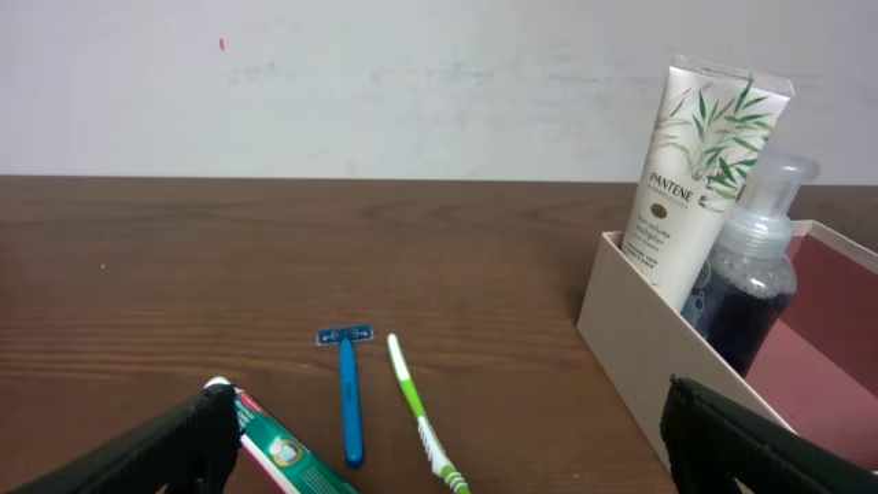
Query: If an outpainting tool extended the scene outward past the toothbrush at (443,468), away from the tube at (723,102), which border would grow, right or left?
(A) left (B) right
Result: (A) left
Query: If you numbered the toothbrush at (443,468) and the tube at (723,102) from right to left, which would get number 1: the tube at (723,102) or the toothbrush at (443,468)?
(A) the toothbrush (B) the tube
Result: (B) the tube
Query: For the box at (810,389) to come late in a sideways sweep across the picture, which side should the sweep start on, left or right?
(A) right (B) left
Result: (B) left
